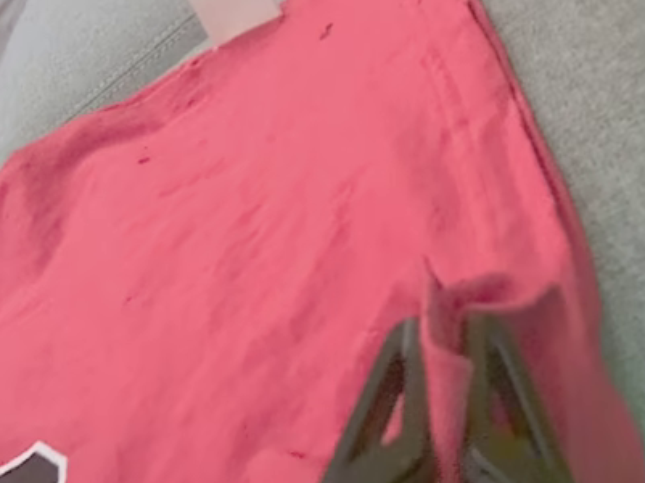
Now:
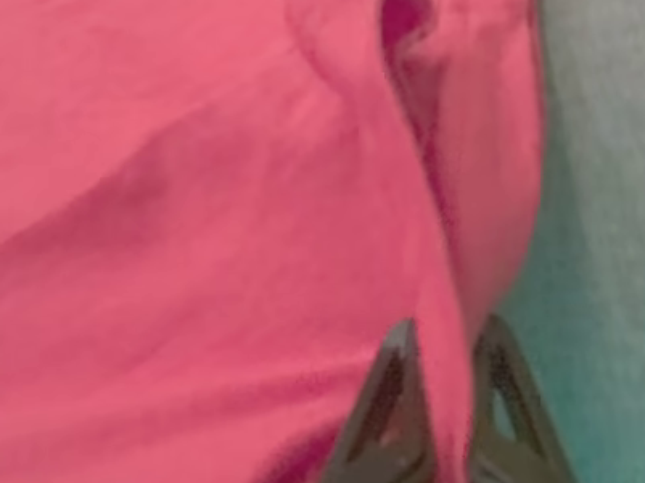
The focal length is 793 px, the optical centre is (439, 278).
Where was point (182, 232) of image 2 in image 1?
out of view
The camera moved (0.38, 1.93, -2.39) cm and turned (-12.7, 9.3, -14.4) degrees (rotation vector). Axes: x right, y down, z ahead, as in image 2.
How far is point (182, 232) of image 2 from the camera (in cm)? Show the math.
In image 1: out of view, so can't triangulate
Depth by eye ~ 15.3 cm
